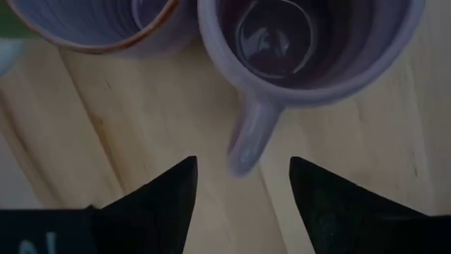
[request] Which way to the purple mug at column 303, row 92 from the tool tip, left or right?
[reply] right
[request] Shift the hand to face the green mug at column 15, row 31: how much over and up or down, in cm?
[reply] left 15.0, then up 6.5
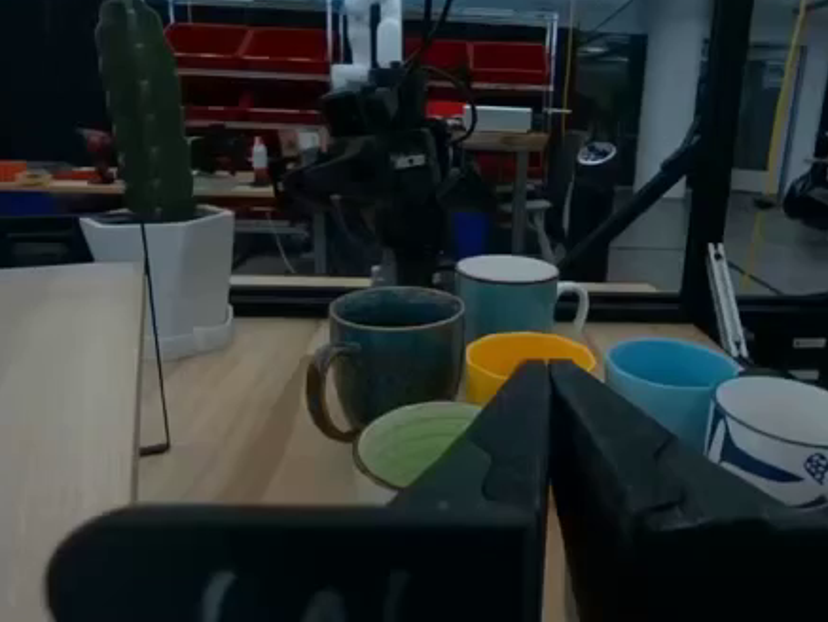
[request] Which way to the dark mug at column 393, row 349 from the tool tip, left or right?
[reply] left
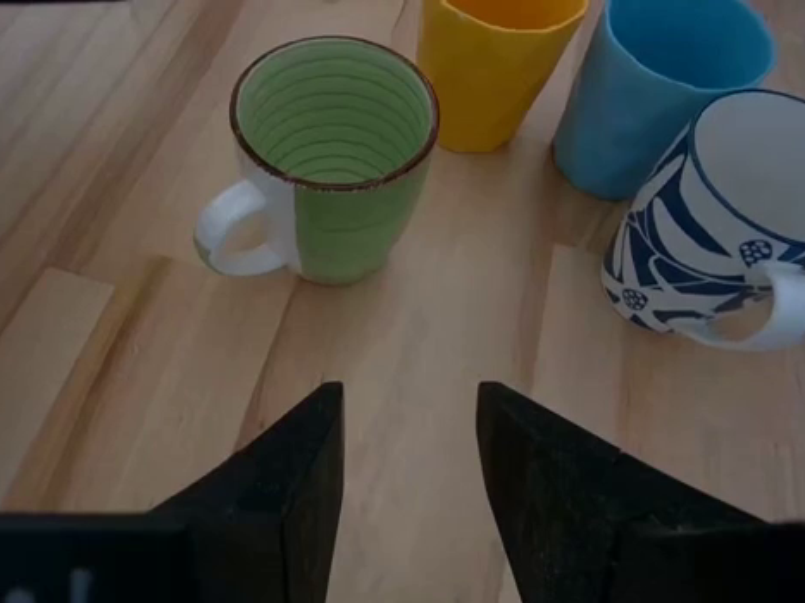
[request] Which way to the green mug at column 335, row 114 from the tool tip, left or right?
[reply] left
